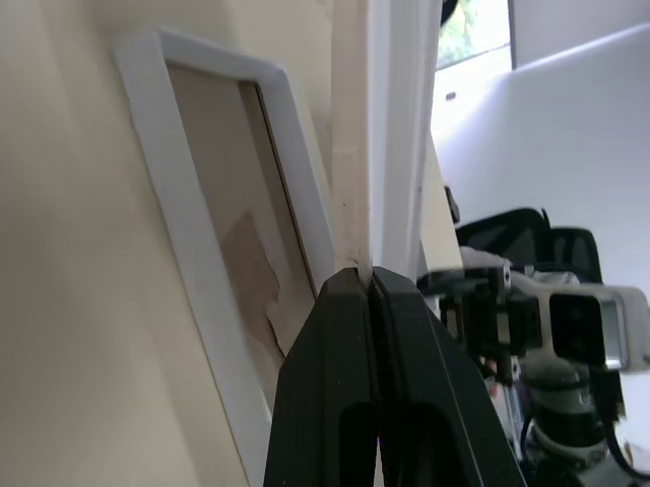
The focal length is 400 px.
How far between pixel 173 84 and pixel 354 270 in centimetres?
12.6

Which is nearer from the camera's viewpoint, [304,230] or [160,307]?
[160,307]

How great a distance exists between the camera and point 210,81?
7.48 inches

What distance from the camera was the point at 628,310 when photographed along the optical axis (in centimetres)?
21.4

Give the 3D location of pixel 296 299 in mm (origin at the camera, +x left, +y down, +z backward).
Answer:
(16, 29, -221)

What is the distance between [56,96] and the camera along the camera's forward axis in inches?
4.81

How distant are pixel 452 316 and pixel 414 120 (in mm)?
200

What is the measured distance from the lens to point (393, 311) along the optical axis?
73mm

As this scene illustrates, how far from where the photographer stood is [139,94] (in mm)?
149

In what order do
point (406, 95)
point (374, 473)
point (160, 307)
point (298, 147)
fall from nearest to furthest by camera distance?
1. point (374, 473)
2. point (406, 95)
3. point (160, 307)
4. point (298, 147)

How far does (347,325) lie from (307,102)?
23.7cm

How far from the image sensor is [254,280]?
190mm

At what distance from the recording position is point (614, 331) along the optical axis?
21.3 centimetres

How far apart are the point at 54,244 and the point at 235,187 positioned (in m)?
0.09

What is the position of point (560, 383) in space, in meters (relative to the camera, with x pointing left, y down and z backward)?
(-0.184, 0.107, -0.312)

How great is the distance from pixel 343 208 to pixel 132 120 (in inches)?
3.75

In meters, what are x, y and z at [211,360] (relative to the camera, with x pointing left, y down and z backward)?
(0.044, 0.045, -0.156)

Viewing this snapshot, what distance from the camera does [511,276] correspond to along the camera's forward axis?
27.2 cm

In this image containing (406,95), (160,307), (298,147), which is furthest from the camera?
(298,147)

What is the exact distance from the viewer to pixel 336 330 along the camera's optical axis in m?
0.07

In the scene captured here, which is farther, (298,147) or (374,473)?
(298,147)

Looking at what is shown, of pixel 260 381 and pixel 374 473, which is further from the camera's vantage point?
pixel 260 381

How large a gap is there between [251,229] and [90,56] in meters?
0.10
